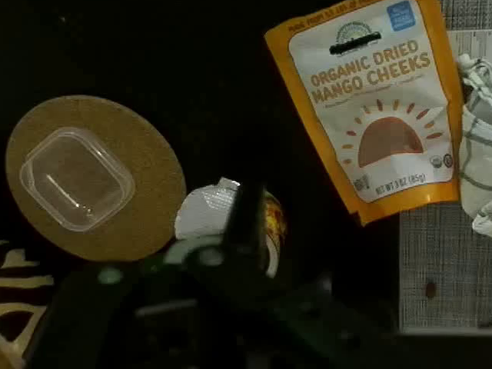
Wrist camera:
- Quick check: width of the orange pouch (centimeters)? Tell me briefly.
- About 13.7 cm, judging by the image.
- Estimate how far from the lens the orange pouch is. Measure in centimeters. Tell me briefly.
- Somewhere near 46.8 cm.
